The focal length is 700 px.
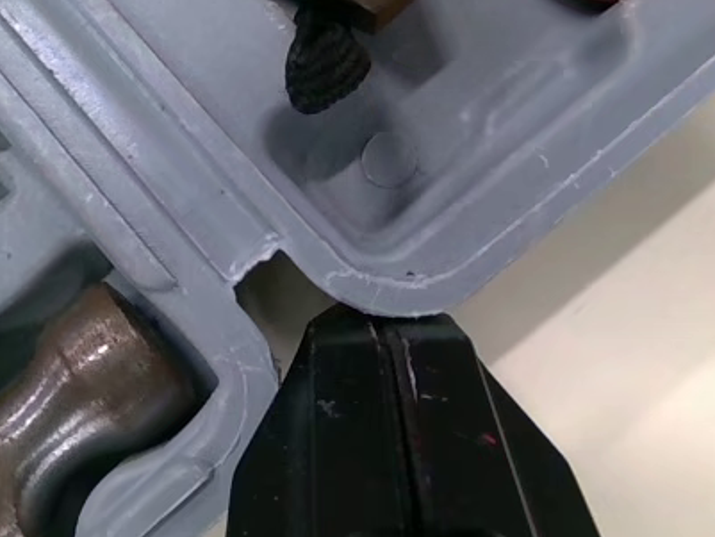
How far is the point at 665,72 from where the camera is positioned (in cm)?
9.0

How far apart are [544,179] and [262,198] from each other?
35 mm

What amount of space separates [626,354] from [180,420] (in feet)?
0.207

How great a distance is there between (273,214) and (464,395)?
0.103ft

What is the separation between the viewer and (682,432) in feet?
0.341

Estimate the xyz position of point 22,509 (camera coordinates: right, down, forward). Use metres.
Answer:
(-0.039, 0.028, 0.079)

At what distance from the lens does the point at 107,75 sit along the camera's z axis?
87 mm

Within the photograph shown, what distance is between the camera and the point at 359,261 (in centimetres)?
8.6

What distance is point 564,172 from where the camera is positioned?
8.9 centimetres

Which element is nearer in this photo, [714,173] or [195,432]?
[195,432]

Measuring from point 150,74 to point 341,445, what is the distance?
0.054 meters

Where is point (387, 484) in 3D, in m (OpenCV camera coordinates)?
(0.002, 0.019, 0.061)

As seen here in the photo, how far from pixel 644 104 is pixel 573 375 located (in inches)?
1.49

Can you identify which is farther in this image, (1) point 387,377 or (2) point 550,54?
(2) point 550,54

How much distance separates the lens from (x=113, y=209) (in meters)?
0.083

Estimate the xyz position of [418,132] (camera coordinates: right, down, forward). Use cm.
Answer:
(0.9, -2.0, 10.3)

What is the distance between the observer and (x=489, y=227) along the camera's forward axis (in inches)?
3.49

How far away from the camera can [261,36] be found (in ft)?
0.309

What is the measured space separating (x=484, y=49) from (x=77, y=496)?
82 millimetres

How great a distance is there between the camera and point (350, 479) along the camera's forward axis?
0.199 feet
